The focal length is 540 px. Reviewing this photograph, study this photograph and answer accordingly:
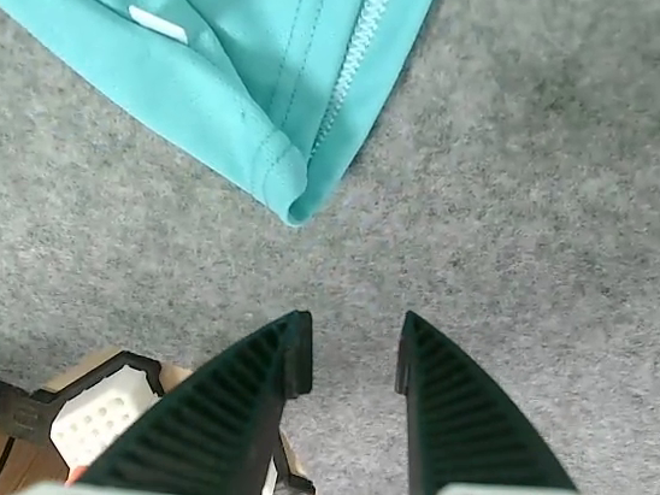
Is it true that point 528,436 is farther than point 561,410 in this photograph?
No

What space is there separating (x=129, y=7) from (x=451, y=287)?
146mm

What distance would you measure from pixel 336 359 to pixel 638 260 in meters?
0.125

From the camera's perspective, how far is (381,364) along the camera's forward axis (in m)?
0.236

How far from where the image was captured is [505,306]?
0.211m

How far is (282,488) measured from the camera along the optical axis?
11.45 inches

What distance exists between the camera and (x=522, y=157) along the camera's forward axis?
0.584 feet

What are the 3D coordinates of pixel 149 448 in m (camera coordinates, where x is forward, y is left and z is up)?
(0.087, 0.028, -0.032)

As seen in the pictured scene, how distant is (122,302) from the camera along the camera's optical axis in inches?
9.19

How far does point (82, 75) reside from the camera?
181mm

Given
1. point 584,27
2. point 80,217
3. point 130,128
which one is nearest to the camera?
point 584,27

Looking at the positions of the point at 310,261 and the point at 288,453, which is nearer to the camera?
the point at 310,261

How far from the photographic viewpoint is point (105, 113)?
0.188m

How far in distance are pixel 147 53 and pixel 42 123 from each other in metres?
0.049

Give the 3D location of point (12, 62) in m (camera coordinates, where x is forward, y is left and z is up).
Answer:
(0.182, 0.104, 0.061)

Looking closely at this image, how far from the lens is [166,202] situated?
204 millimetres

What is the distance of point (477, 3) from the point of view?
15.6 centimetres

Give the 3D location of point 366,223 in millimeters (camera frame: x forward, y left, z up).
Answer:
(198, -13, 9)

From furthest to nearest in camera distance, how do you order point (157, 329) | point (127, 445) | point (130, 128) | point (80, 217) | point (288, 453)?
point (288, 453), point (157, 329), point (80, 217), point (130, 128), point (127, 445)

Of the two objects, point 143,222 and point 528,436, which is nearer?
point 528,436

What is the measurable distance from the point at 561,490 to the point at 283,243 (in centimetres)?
14.5

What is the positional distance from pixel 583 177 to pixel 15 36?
19.1 centimetres

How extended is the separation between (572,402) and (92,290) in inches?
8.29
